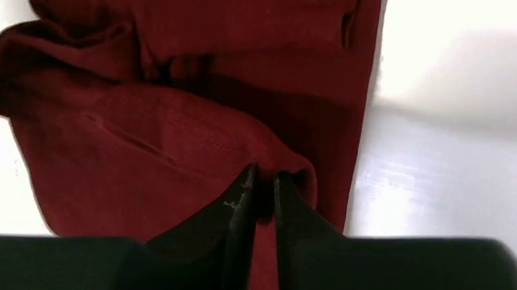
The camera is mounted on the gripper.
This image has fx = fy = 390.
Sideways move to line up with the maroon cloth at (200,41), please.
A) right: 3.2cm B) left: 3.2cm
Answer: B)
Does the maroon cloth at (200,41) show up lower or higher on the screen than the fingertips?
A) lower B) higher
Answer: B)
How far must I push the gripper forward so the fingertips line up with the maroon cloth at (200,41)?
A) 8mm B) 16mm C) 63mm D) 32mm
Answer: C)
